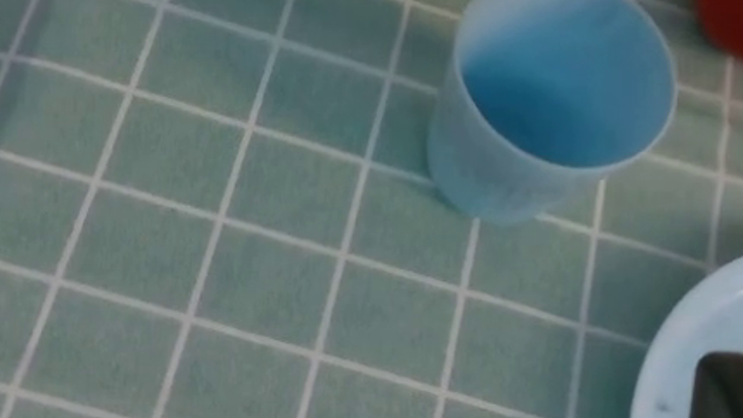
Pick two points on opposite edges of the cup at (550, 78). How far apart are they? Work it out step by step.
Physical size ≈ 10.3 cm
Opposite edges: (427, 152), (650, 20)
Apparent size = sqrt((650 - 427)^2 + (152 - 20)^2) = 259 px
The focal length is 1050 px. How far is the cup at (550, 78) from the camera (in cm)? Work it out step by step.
Depth = focal length * physical size / apparent size = 1050 * 10.3 / 259 = 41.8 cm
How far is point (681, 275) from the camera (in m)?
0.45
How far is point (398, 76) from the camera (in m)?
0.47
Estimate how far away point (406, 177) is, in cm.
44.8
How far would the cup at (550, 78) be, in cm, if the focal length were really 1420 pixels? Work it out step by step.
Depth = focal length * physical size / apparent size = 1420 * 10.3 / 259 = 56.5 cm
